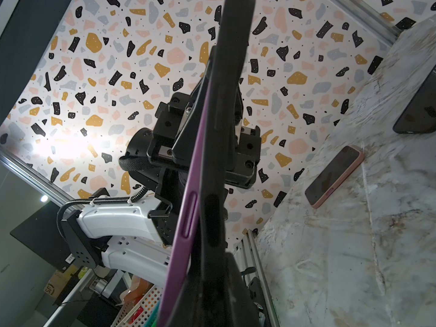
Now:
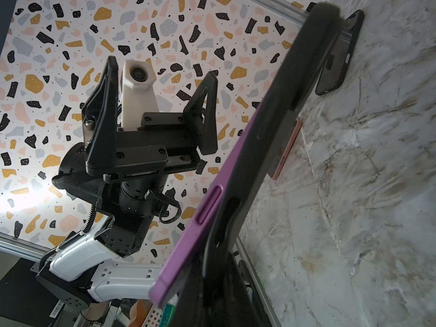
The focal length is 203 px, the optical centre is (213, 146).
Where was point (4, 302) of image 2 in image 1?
[31, 235]
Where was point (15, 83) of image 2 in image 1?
[77, 39]
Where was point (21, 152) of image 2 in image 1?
[70, 105]
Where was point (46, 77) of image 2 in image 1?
[106, 39]
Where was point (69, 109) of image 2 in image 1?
[120, 75]
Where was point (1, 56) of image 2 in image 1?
[69, 9]
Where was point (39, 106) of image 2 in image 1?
[94, 66]
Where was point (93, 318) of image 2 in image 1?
[100, 275]
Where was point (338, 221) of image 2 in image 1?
[400, 297]
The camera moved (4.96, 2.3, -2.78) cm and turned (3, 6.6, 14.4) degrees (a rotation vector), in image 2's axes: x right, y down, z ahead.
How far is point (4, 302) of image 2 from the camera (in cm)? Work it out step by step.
In image 1: (31, 235)
Lens distortion: small, but non-square pixels can throw off triangulation
Depth ~ 65.6 cm
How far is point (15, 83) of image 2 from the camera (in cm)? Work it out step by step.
In image 1: (77, 39)
Lens distortion: small, but non-square pixels can throw off triangulation
Depth ~ 69.5 cm
